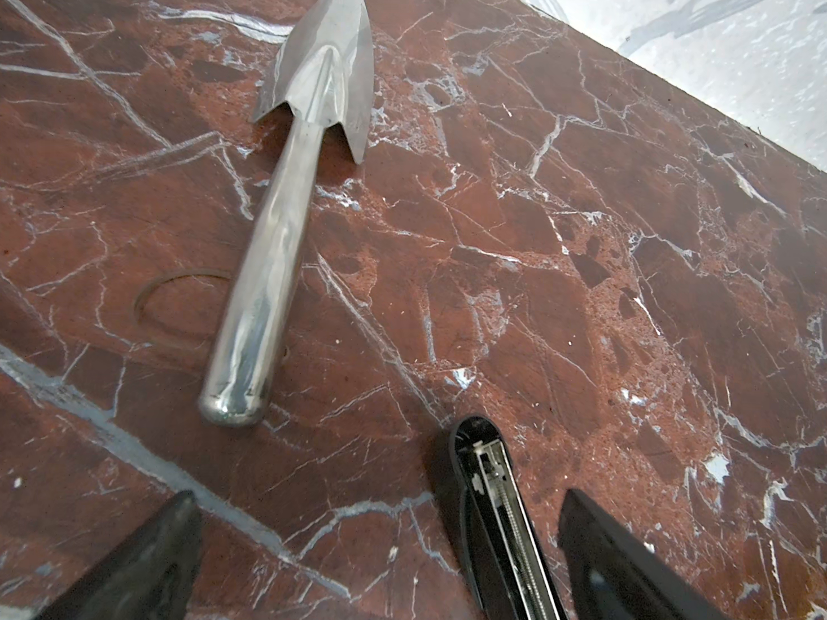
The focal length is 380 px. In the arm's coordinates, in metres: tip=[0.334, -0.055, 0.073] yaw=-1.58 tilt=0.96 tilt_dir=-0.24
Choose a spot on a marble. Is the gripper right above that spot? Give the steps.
Marble: at (601, 253)
Where the gripper would land: (322, 508)
Offset right in the image ≈ 0.185 m
Offset up in the image ≈ 0.145 m
Image right, in the arm's axes = (cos(yaw), sin(yaw)) = (cos(-1.58), sin(-1.58)) = (-0.009, -1.000)
Image up, in the arm's axes = (-sin(yaw), cos(yaw)) = (1.000, -0.009)
Move = offset right · image right + offset up · image up = 0.185 · (-0.009, -1.000) + 0.145 · (1.000, -0.009) = (0.143, -0.186) m
New position = tip + move = (0.334, -0.055) + (0.143, -0.186) = (0.477, -0.241) m
Length of the move = √(0.143² + (-0.186)²) = 0.235 m
Lined up (within 0.02 m)? 0.235 ≥ 0.02, so no
